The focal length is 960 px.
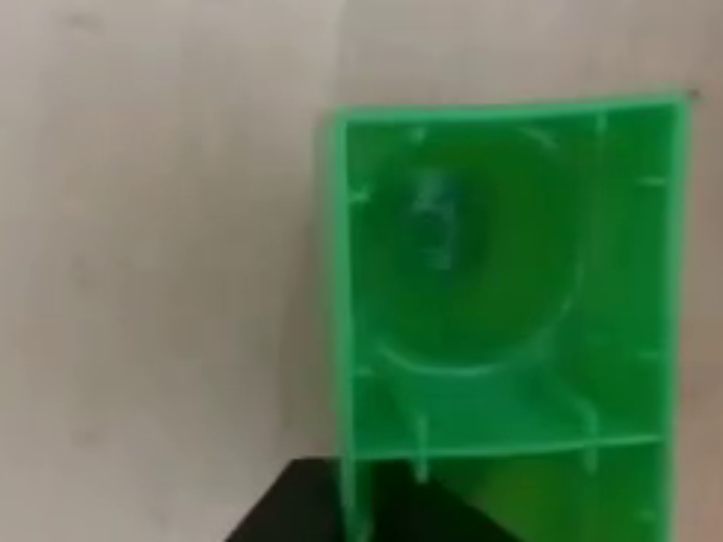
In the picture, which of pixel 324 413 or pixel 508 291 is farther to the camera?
pixel 324 413

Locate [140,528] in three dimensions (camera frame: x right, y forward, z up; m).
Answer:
(-0.030, 0.126, -0.035)

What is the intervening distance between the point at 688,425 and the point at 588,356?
0.050 meters

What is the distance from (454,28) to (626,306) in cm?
4.8

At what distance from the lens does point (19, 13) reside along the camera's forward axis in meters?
0.113

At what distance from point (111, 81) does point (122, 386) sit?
0.128 ft

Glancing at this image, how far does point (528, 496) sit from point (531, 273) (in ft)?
0.076

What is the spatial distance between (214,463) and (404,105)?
2.10 inches

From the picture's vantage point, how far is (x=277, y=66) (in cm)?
12.1

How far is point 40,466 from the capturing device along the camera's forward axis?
0.122 meters

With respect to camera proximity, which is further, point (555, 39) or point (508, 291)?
point (555, 39)

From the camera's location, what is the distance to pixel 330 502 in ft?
0.297

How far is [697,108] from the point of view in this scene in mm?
134

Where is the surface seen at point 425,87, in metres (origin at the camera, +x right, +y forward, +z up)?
(0.008, 0.125, 0.023)

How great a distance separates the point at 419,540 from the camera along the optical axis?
8.1 centimetres

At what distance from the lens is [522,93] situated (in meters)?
0.128

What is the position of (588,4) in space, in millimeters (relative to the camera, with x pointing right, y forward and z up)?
(28, 128, 34)

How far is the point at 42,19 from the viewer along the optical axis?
0.114m

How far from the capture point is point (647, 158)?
0.091m

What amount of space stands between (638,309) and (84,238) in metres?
0.067
